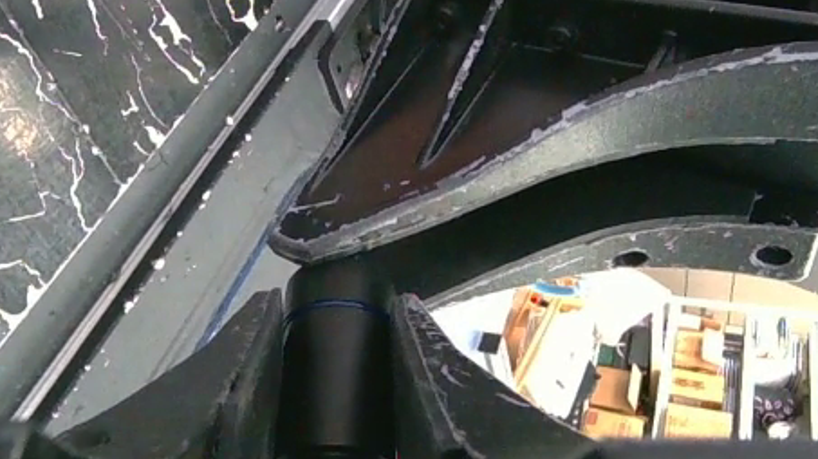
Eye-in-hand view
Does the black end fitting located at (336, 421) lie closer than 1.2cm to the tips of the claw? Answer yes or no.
no
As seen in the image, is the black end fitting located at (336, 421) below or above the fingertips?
below
